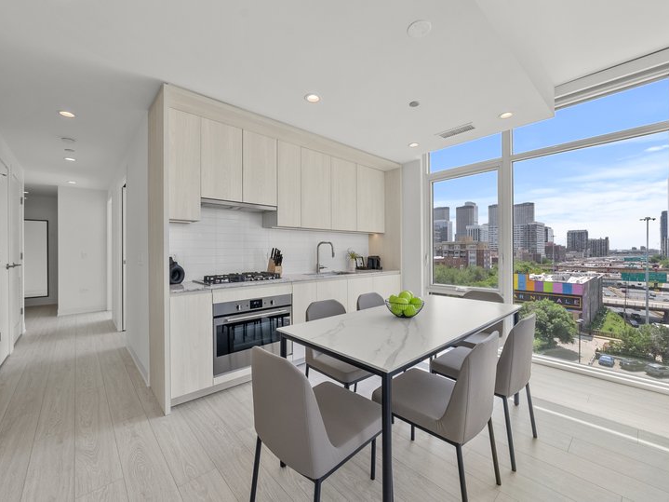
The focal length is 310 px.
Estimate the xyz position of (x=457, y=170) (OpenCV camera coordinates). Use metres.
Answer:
(1.59, -1.04, 3.96)

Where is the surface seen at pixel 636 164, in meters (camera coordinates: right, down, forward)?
(2.73, -0.78, 2.74)

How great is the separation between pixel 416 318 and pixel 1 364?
14.3ft

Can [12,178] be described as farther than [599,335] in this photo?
Yes

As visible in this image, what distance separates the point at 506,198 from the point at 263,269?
2.91m

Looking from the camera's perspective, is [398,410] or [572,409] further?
[572,409]

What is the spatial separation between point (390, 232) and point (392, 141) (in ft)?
4.66

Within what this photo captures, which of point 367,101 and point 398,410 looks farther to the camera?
point 367,101

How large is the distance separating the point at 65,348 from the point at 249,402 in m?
3.07

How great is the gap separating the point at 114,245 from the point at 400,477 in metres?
5.64

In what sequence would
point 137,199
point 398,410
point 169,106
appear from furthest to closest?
point 137,199, point 169,106, point 398,410

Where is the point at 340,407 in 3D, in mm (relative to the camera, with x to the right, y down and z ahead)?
(28, 743, 1468)

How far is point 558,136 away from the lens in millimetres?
3168

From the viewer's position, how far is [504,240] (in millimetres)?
3497

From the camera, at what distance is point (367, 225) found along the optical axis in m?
4.34

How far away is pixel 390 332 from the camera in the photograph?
1681 millimetres

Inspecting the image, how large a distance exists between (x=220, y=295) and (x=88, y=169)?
3818 mm

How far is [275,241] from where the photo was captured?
146 inches

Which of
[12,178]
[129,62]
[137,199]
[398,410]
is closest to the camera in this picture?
[398,410]

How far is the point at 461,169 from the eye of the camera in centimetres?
392

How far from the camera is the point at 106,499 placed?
1.58 m

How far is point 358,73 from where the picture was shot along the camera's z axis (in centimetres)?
219

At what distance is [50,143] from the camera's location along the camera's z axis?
3646 mm
